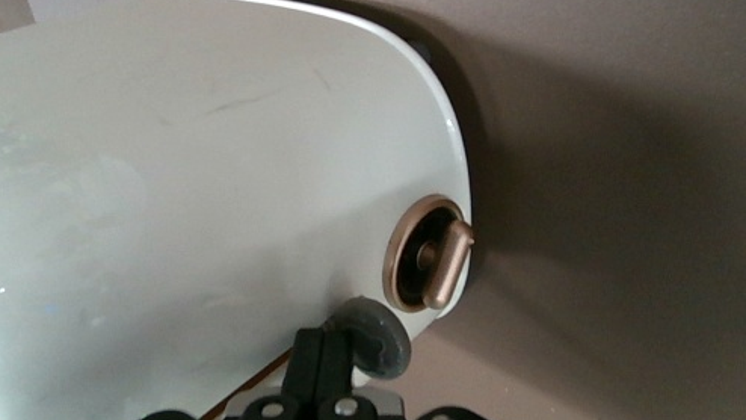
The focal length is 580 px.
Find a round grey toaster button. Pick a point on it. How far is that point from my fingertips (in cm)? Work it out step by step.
Where the fingertips would meet: at (329, 349), depth ≈ 15.5 cm
Round grey toaster button: at (375, 340), depth ≈ 15.3 cm
Forward = object depth − fingertip depth = 15.3 − 15.5 = -0.2 cm
Right of the fingertips ≈ 1.2 cm
Down from the fingertips ≈ -0.3 cm
Distance = √(forward² + right² + down²) = √((-0.2)² + 1.2² + (-0.3)²) = 1.3 cm
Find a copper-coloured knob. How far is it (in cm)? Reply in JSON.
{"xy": [431, 256], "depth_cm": 18.9}
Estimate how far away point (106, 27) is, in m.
0.220
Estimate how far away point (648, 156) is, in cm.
17.2
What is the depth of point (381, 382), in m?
0.335
